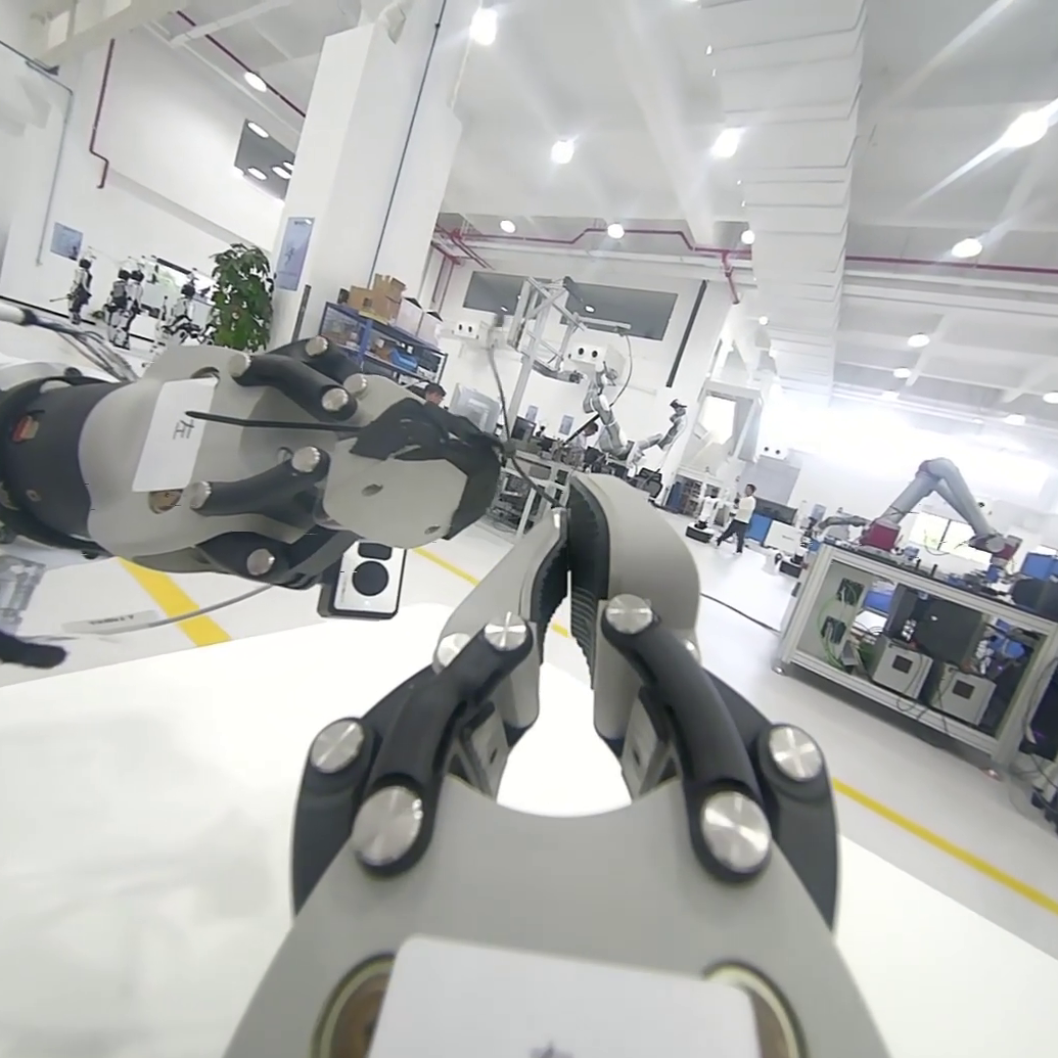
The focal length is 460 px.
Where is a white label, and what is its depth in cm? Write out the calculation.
Pixel: (465, 1010)
Endpoints: (382, 1008), (750, 1008)
Span in pixels = 750 - 382 = 368 px
True span ~ 3.6 cm
Distance = focal length * true span / span in pixels = 460 * 3.6 / 368 = 4.5 cm
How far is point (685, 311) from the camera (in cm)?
639.8
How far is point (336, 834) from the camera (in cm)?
6.0
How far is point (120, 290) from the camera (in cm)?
547.3
